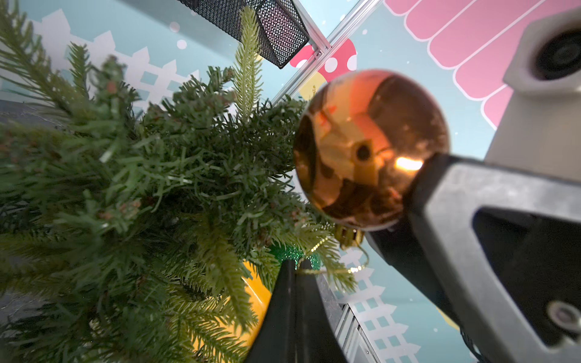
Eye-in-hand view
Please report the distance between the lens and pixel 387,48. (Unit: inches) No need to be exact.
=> 23in
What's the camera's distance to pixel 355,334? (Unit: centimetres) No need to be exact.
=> 69cm
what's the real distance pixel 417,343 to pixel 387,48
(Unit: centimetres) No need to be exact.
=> 87cm
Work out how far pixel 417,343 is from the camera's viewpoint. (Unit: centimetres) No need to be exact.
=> 67cm
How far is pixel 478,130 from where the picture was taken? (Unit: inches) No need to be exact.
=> 20in
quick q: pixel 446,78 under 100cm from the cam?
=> yes
